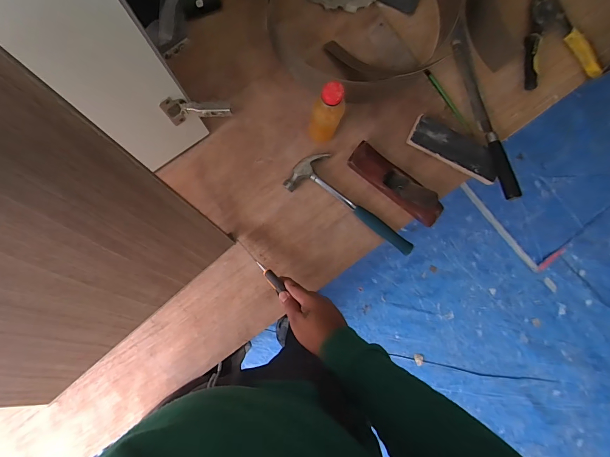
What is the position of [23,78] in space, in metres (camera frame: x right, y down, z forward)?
(-0.236, -0.126, 0.263)

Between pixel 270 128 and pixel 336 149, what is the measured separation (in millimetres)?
130

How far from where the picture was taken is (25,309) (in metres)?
0.41

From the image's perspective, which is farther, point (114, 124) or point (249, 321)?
point (249, 321)

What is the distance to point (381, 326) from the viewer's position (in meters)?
1.25

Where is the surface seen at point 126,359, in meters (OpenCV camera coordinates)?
(-0.324, 0.236, 0.592)

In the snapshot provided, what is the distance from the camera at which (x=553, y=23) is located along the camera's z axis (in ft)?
2.16

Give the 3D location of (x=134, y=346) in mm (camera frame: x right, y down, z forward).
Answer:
(-309, 212, 592)

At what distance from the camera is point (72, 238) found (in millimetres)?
387

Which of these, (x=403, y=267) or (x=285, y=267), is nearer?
(x=285, y=267)

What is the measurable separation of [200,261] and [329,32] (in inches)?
19.54

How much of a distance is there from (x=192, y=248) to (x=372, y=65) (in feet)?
1.58

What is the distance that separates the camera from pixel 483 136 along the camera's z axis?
24.99 inches

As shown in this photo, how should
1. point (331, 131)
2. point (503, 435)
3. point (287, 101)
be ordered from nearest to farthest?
point (331, 131) → point (287, 101) → point (503, 435)

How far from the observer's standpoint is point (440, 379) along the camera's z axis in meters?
1.23

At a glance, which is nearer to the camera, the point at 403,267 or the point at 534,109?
the point at 534,109

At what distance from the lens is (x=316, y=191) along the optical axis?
62.1cm

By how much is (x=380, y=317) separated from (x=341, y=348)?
2.722ft

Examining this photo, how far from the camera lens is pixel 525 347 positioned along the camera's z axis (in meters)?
1.26

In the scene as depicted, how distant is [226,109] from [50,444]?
2.158 feet

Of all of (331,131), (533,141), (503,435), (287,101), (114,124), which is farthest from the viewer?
(533,141)

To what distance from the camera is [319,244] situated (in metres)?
0.63

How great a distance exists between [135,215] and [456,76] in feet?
2.10
